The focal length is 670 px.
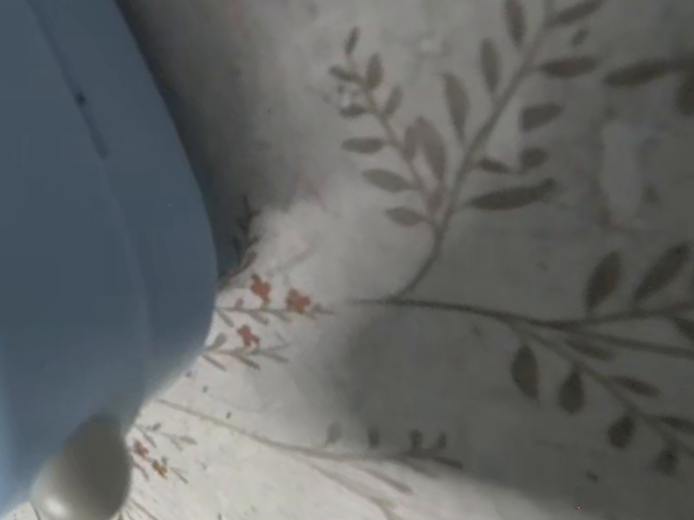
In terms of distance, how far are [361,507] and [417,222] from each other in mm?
52

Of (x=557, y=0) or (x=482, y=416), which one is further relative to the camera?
(x=482, y=416)

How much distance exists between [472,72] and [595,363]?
35 millimetres

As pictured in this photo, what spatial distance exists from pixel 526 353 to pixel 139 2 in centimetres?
6.9

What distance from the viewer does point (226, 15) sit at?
87 mm

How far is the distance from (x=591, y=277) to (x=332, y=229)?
3.2 centimetres

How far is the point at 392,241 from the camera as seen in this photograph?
92 millimetres

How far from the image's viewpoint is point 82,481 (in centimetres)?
7.6

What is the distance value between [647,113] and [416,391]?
0.152 feet

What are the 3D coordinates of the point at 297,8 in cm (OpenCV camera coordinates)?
(-0.7, -2.9, 8.3)

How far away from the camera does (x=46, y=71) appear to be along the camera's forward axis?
72 millimetres

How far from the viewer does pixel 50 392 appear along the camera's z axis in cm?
7.0

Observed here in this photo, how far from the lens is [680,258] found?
0.08 meters

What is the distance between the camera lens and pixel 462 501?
0.11m

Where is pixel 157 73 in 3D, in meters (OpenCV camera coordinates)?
(-0.029, -0.026, 0.097)

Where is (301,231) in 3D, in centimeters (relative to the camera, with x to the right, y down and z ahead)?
(-0.8, -0.4, 9.8)

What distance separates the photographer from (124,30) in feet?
0.28

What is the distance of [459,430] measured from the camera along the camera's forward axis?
10.1 cm

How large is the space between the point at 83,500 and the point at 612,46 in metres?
0.07

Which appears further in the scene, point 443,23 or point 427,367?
point 427,367
